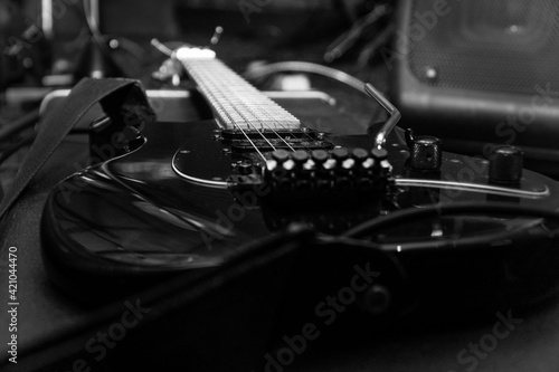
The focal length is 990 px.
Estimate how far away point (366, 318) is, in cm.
45.9
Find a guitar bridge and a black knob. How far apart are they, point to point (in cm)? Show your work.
Guitar bridge: pixel (320, 179), depth ≈ 48.9 cm
Black knob: pixel (505, 164), depth ≈ 52.1 cm
Gap across the image ≈ 10.0 cm
Depth gap = 52.1 - 48.9 = 3.2 cm
Distance = sqrt(gap across the image^2 + depth gap^2) = sqrt(10.0^2 + 3.2^2) = 10.5 cm
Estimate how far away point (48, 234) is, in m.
0.471
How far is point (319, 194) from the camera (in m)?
0.485
